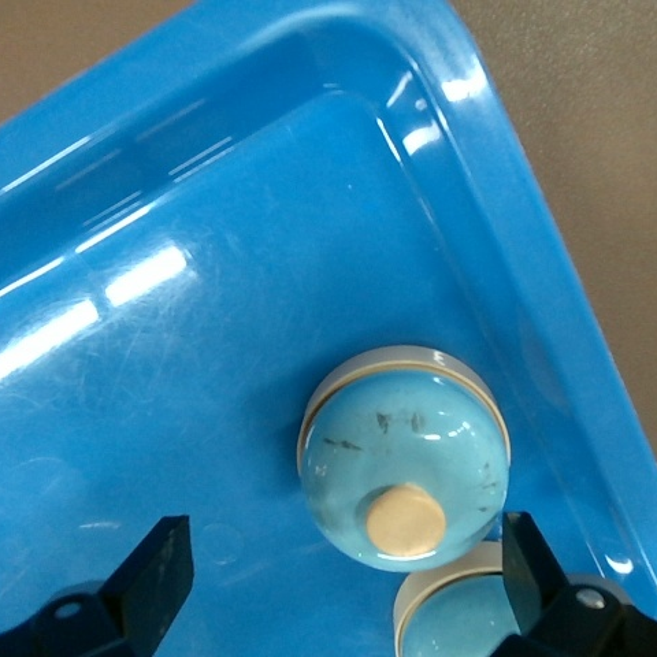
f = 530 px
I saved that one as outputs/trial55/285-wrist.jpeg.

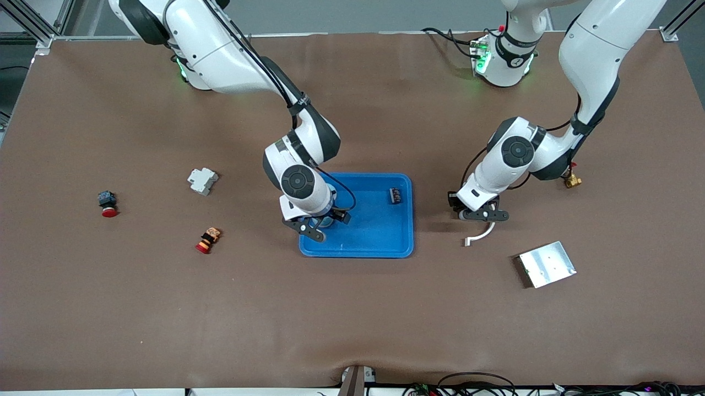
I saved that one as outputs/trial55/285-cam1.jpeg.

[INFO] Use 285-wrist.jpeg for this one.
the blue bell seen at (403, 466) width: 6.0 cm
